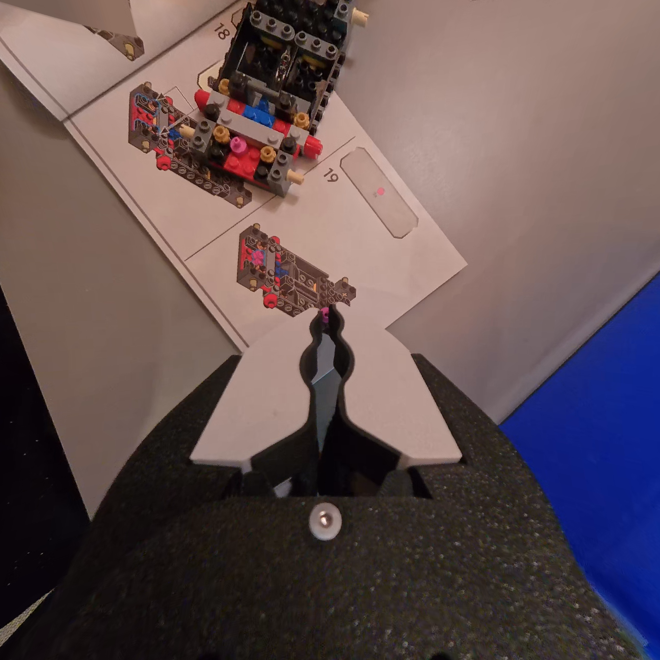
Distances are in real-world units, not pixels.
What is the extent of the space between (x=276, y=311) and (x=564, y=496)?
0.462 ft

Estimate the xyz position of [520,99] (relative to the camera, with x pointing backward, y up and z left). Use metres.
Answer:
(-0.160, 0.133, -0.110)

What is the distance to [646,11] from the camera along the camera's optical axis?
163 mm

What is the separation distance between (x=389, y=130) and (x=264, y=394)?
161 millimetres

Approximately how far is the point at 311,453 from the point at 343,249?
111 millimetres

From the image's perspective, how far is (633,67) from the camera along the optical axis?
163 millimetres

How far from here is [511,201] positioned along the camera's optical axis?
160 millimetres

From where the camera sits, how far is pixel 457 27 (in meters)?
0.16

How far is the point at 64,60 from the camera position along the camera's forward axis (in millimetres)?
133

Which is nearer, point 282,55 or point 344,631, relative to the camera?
point 344,631

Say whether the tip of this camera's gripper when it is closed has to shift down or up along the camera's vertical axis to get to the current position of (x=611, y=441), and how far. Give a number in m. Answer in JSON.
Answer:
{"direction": "down", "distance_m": 0.050}

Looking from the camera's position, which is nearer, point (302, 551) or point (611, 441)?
point (302, 551)

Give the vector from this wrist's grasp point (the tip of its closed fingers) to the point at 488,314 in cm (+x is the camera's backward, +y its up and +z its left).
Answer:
(-1.5, -0.1, -9.2)

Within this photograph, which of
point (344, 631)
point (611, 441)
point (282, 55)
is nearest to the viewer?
point (344, 631)

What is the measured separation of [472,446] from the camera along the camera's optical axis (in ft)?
0.22

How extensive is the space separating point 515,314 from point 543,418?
58 mm

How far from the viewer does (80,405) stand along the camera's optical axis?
0.480ft

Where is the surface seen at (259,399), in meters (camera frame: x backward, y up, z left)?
(-0.078, -0.020, 0.020)

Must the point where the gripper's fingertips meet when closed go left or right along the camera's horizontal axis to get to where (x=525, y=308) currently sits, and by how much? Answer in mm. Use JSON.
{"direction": "right", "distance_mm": 114}

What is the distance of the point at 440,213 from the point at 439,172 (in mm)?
23

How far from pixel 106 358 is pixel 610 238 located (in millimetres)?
292

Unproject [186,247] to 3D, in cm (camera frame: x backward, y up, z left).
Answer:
(-14.8, 4.4, 7.7)

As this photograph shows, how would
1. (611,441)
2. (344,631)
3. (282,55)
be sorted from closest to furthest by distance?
1. (344,631)
2. (611,441)
3. (282,55)

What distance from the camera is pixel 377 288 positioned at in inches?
6.09

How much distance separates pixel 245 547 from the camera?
4.7 centimetres

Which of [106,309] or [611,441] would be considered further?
[106,309]

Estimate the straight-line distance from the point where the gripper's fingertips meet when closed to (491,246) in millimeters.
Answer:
103
